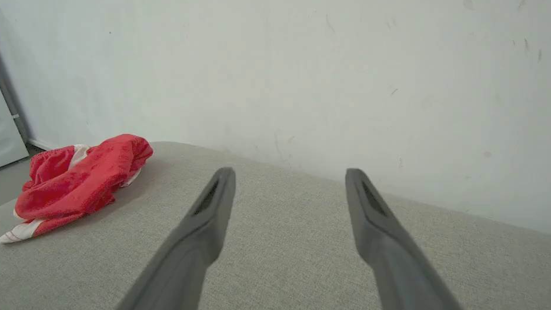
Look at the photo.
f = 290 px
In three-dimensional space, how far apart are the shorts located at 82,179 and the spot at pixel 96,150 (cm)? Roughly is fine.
5 cm.

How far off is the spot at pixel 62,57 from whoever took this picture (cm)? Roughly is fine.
97 cm.

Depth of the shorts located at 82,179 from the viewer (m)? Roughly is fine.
0.41 m.

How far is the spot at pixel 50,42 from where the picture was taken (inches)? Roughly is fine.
38 in.

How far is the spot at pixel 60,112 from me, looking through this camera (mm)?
1174 mm.

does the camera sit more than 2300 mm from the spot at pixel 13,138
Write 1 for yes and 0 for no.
0

